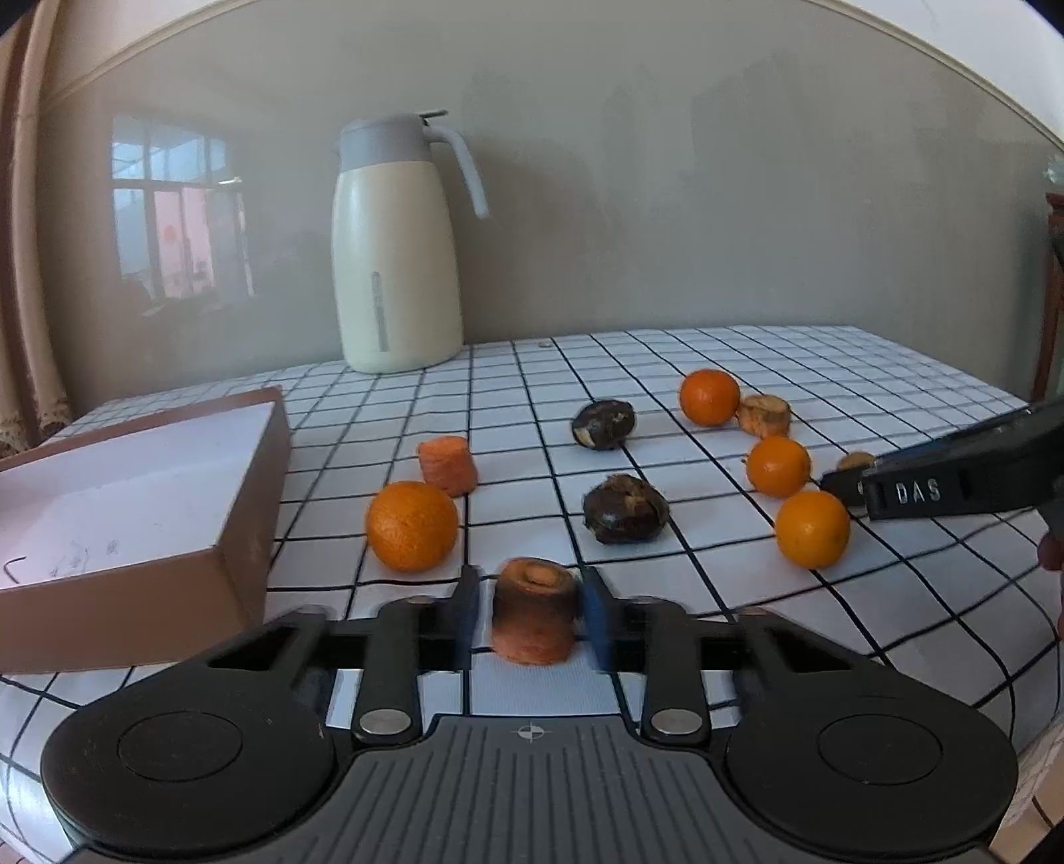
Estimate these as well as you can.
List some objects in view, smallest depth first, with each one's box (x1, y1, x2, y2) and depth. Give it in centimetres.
orange fruit: [775, 490, 851, 570]; 16.8 cm
orange fruit: [365, 481, 459, 573]; 18.7 cm
dark brown mushroom: [583, 475, 670, 544]; 20.0 cm
orange fruit: [746, 436, 811, 498]; 22.1 cm
dark brown mushroom: [571, 399, 636, 451]; 28.2 cm
light brown food chunk: [737, 394, 791, 439]; 28.6 cm
orange fruit: [679, 369, 740, 427]; 30.2 cm
cream thermos jug: [332, 112, 489, 374]; 44.6 cm

